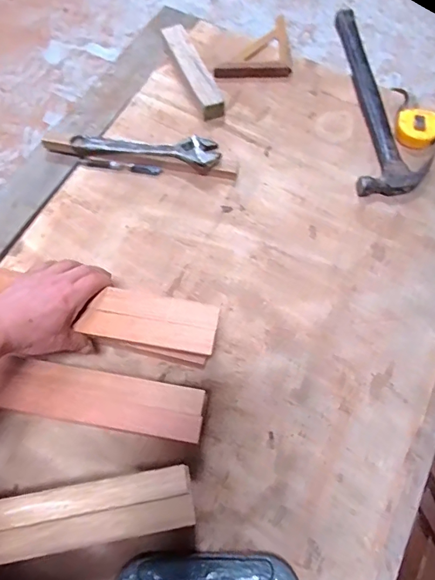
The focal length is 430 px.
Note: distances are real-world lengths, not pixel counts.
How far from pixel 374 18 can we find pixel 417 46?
230 mm

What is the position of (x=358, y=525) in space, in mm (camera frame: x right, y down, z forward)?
(164, 273, 501)

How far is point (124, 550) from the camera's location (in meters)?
0.49

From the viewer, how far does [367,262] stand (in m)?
0.65

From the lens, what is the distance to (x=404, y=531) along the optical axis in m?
0.52

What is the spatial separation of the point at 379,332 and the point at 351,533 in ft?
0.84

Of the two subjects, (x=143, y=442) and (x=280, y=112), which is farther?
(x=280, y=112)

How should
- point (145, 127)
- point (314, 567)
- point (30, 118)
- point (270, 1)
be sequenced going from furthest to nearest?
point (270, 1)
point (30, 118)
point (145, 127)
point (314, 567)

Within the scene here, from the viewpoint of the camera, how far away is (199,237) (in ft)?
2.17

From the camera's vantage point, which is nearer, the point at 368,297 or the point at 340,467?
the point at 340,467

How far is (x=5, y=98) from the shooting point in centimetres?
173.6

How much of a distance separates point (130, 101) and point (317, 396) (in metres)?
0.59

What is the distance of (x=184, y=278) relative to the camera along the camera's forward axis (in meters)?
0.64

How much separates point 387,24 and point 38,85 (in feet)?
4.98

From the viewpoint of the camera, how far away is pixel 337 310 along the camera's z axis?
0.61 m

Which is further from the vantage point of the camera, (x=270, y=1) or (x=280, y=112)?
(x=270, y=1)

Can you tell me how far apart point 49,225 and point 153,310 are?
0.26 m

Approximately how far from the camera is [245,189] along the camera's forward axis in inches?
27.34

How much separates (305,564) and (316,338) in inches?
10.64

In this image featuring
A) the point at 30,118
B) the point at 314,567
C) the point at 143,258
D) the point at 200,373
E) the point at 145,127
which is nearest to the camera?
the point at 314,567

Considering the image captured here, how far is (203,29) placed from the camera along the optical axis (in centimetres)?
82.7

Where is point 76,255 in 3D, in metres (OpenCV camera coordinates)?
(-0.210, -0.051, 0.642)

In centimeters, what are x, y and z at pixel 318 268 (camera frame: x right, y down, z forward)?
(15.0, -3.3, 64.3)
